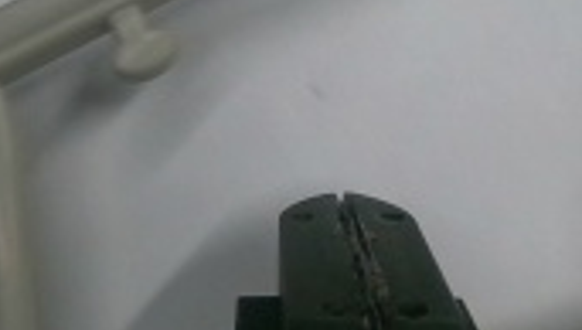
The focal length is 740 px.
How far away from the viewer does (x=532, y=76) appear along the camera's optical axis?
13.3 cm

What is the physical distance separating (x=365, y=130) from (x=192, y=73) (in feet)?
0.10

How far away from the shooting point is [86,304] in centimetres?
11.3

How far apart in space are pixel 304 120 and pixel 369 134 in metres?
0.01

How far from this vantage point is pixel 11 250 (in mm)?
111

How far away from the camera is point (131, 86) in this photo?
0.413ft

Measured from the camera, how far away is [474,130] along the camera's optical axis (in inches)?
5.04

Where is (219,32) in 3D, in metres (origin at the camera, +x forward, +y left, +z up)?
(0.131, 0.013, 0.023)

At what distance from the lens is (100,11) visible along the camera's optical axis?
12.6 cm

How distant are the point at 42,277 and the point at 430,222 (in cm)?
6.3

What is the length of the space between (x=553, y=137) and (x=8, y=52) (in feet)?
0.30

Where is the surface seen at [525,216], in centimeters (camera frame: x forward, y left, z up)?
(12.3, -3.9, -0.9)

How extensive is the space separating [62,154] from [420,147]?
60 millimetres

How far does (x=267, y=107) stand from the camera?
127 mm

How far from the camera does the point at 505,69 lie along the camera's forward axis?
0.13 metres

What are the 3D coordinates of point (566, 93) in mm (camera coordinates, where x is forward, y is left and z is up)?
(132, -48, 12)

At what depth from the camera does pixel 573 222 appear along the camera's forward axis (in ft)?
0.41

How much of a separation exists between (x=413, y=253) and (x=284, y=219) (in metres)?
0.03
